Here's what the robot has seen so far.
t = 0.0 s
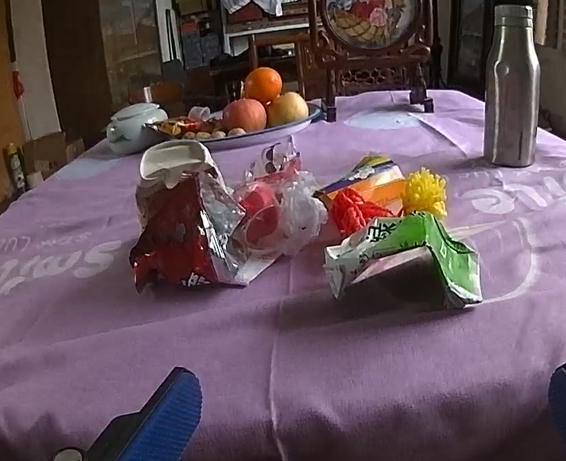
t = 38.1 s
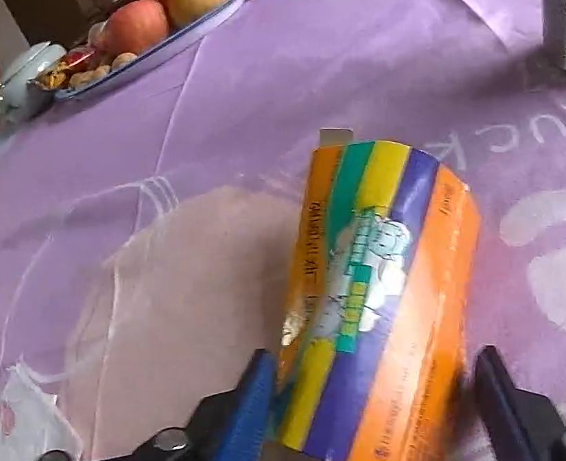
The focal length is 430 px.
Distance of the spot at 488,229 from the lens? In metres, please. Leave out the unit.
0.147

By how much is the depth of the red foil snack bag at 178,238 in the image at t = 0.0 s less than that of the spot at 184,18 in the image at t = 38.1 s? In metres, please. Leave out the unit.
0.107

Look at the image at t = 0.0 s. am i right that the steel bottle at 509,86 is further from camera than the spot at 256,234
Yes

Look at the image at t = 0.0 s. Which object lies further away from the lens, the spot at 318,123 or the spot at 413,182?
spot at 318,123

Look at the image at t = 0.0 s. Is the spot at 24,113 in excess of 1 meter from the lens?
Yes

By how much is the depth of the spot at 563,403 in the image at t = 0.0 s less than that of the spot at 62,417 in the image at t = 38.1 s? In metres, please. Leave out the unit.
0.086

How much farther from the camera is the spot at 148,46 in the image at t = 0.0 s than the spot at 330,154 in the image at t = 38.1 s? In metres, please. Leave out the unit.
3.095

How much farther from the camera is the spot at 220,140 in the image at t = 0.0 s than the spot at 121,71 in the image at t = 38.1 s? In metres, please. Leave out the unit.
0.308

